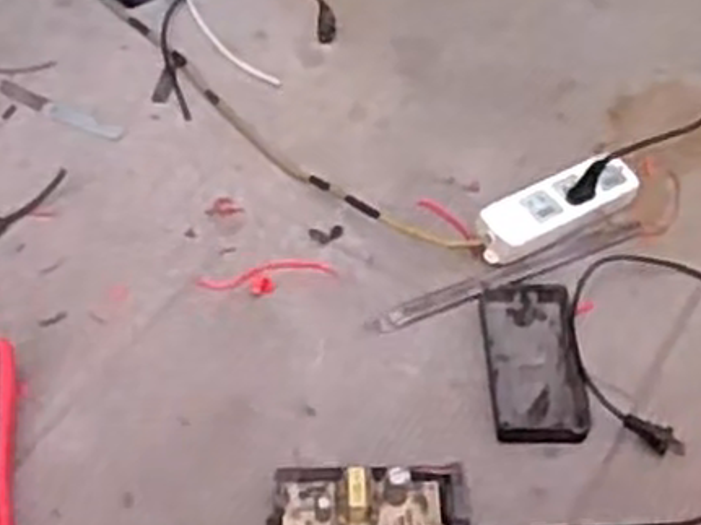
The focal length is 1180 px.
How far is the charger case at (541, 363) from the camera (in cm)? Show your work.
Opposite edges: (523, 284), (545, 443)
Real size ≈ 14.0 cm
Size in pixels = √((545 − 523)² + (443 − 284)²) = 161 px
Distance = focal length × real size ÷ size in pixels = 1180 × 14.0 ÷ 161 = 102.6 cm
